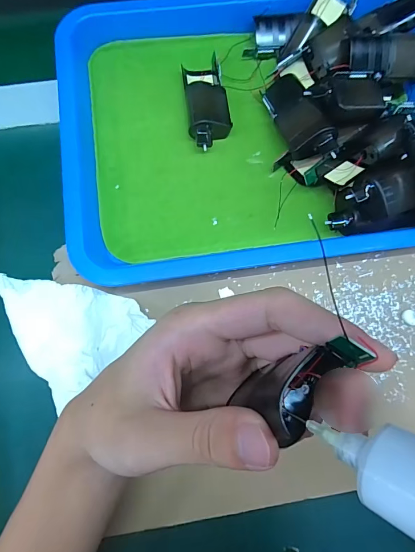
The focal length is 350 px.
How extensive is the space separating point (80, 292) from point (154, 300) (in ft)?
0.19

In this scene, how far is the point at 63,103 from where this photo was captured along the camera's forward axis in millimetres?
291

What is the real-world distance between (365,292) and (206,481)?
0.19 metres

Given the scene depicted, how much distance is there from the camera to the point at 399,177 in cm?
28.0

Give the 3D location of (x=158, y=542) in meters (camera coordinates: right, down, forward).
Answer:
(-0.035, 0.187, 0.244)

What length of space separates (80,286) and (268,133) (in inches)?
8.34

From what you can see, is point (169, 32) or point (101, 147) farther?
point (169, 32)

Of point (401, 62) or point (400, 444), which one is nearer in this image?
point (400, 444)

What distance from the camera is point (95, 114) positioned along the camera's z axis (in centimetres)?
31.7

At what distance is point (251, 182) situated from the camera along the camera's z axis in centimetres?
31.0

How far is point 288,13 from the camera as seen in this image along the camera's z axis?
0.32 meters

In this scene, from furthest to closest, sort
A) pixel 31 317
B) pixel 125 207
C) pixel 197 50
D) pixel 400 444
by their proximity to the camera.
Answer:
pixel 197 50
pixel 125 207
pixel 31 317
pixel 400 444

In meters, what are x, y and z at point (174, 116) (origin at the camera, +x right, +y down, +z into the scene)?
(-0.030, -0.147, 0.322)

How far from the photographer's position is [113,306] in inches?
11.21

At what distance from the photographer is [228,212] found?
1.000 ft

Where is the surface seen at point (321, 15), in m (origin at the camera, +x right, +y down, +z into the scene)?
(0.104, -0.237, 0.316)

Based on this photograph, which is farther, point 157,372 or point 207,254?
point 207,254

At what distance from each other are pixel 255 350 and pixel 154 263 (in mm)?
148

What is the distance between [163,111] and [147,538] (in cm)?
34.5

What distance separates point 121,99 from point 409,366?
1.116 feet

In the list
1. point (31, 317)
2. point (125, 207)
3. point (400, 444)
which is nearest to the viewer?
point (400, 444)

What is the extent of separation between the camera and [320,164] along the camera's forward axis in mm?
284

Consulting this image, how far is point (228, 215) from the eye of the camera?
0.30m
